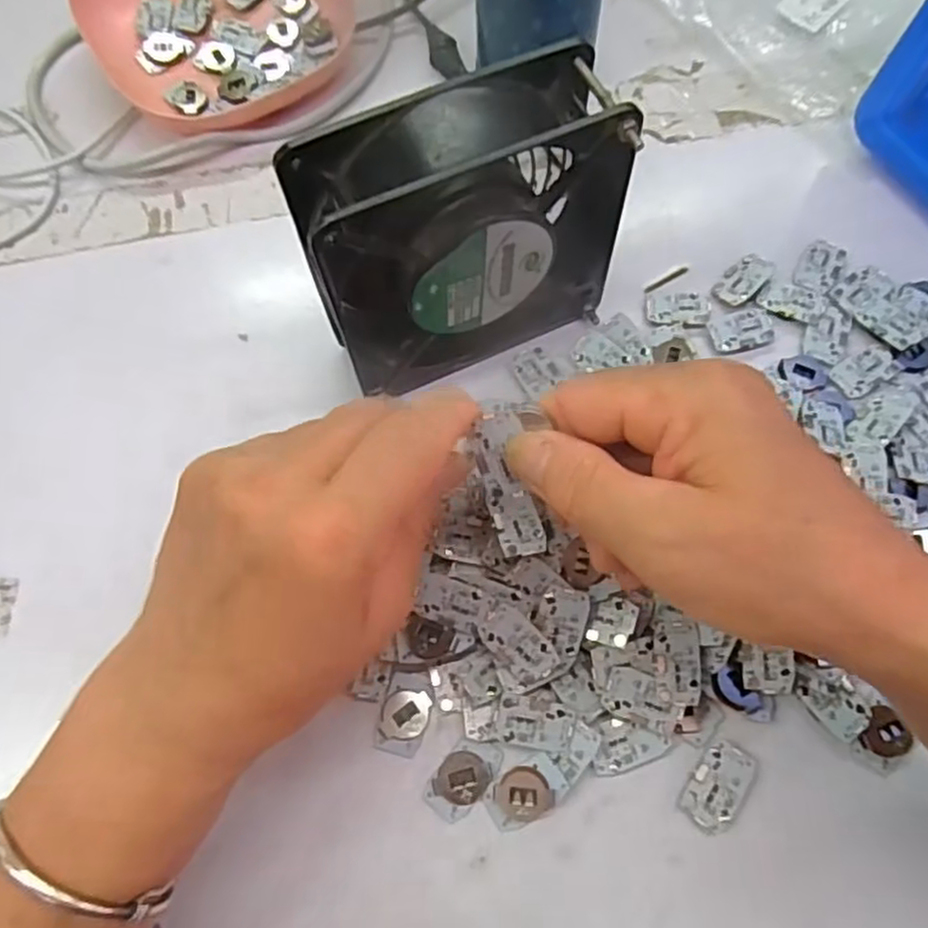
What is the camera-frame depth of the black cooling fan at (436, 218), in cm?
29.1
